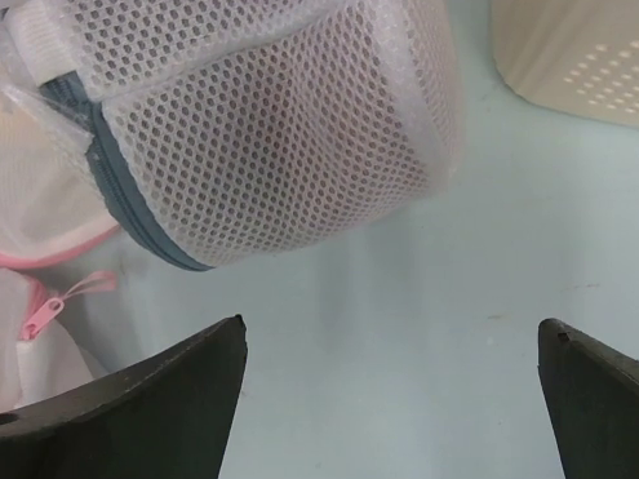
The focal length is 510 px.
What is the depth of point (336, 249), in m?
0.31
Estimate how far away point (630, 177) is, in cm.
30.6
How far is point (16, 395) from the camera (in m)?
0.23
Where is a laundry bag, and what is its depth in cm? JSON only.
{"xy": [265, 103], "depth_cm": 18.5}
